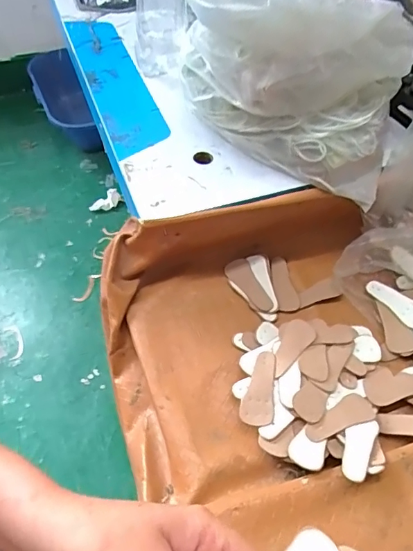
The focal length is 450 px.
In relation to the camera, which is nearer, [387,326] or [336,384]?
[336,384]

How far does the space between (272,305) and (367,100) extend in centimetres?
19.9

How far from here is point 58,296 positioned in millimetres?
1267

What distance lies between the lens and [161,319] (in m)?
0.406

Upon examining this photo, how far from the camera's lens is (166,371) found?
379mm

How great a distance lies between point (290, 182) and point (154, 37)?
0.243 metres

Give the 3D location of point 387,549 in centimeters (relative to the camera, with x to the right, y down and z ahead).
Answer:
(11.5, 17.6, 30.0)

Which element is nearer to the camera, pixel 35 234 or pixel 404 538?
pixel 404 538

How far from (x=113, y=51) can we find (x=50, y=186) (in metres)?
1.091

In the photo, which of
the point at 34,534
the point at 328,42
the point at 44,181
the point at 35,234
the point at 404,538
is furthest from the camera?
the point at 44,181

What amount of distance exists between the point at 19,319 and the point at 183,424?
0.994 meters

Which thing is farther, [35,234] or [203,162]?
[35,234]

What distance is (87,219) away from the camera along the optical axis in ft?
4.733

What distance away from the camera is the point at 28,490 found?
0.237 meters

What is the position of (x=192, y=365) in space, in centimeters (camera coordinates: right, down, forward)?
(-1.2, 7.6, 38.5)

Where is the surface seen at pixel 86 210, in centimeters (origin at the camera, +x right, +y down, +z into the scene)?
(-39.3, -21.2, 145.7)

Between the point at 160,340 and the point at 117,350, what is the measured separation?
0.049 meters

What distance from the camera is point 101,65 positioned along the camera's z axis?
532mm

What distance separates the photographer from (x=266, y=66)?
0.375 m

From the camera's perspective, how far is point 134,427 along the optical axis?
39.1cm

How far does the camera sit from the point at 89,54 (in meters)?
0.554

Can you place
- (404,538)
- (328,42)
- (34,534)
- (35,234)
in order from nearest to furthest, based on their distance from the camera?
1. (34,534)
2. (404,538)
3. (328,42)
4. (35,234)

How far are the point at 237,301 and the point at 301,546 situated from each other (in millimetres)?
230
